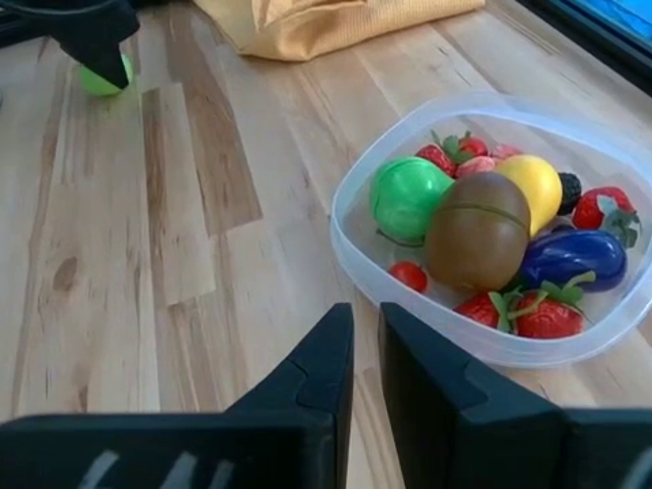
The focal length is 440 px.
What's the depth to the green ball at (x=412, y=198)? 26.1 centimetres
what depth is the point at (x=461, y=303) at 24.9 centimetres
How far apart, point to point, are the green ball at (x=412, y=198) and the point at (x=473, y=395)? 20.7 centimetres
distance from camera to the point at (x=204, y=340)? 27.9 centimetres
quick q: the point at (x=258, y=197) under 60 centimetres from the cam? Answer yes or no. yes
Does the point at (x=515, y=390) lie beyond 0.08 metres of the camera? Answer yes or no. no
